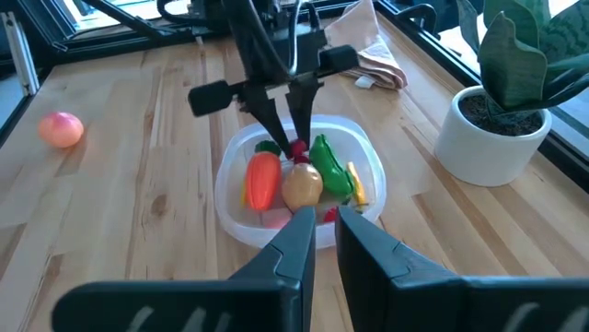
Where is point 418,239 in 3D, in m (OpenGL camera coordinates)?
(0.129, -0.076, -0.318)

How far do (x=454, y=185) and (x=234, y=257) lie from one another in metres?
0.27

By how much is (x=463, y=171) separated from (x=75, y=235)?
467 mm

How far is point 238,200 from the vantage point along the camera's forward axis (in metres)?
0.36

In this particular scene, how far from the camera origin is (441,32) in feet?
2.06

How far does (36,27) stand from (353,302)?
81.3cm

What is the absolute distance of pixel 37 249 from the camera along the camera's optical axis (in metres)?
0.34

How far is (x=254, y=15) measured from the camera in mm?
229

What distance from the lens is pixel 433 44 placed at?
58.5cm

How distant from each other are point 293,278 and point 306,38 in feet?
0.91

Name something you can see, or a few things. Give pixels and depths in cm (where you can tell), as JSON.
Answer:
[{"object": "white pot", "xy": [486, 151], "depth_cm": 32.5}, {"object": "clear tupperware", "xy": [231, 175]}, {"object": "pink-orange peach", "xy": [61, 130], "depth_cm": 43.1}]

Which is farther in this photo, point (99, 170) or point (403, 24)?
point (403, 24)

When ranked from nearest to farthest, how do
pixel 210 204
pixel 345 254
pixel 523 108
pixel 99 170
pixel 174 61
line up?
pixel 345 254, pixel 523 108, pixel 210 204, pixel 99 170, pixel 174 61

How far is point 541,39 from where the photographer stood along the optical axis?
27.3 centimetres

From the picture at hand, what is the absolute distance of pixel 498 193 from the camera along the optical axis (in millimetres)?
351

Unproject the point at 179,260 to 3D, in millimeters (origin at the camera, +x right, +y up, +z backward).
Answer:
(-127, -99, -318)

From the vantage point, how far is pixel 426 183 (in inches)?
14.47

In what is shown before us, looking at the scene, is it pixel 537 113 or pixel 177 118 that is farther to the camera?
pixel 177 118
